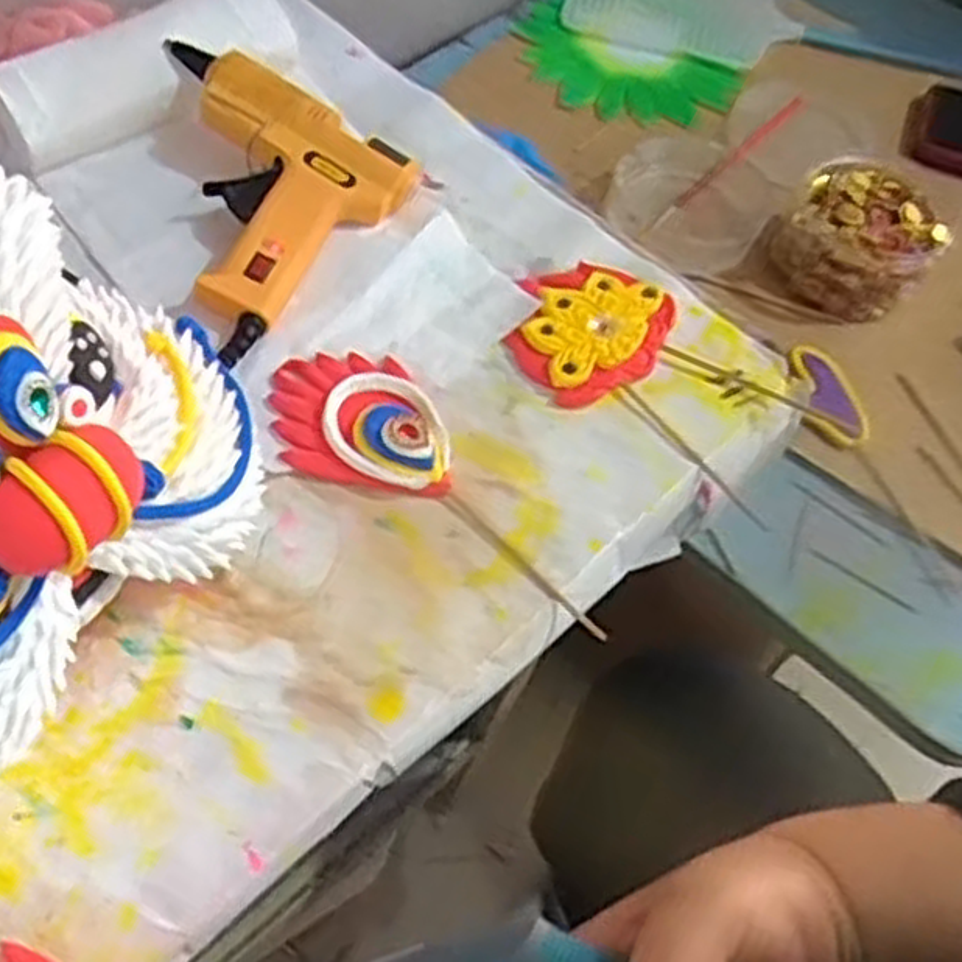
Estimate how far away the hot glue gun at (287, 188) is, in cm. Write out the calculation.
Edge pixels: (232, 51), (232, 367)
Real size ~ 15.4 cm
Size in pixels = 367 - 51 = 316 px
Focal length ~ 1080 px
Depth = focal length * real size / size in pixels = 1080 * 15.4 / 316 = 52.6 cm
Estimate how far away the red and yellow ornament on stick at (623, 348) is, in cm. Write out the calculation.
Edge pixels: (571, 268), (831, 423)
Real size ~ 13.8 cm
Size in pixels = sqrt((831 - 571)**2 + (423 - 268)**2) = 303 px
Depth = focal length * real size / size in pixels = 1080 * 13.8 / 303 = 49.2 cm
